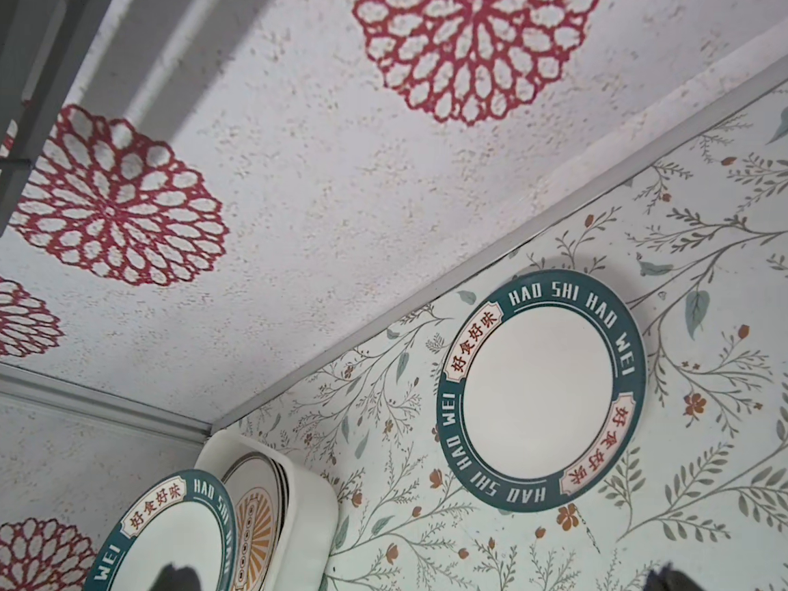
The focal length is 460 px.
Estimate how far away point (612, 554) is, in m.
0.288
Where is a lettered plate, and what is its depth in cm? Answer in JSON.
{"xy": [178, 527], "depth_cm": 41.9}
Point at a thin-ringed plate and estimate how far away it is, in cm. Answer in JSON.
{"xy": [542, 373], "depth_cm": 36.3}
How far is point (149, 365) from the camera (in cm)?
65.3
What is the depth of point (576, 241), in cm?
39.3
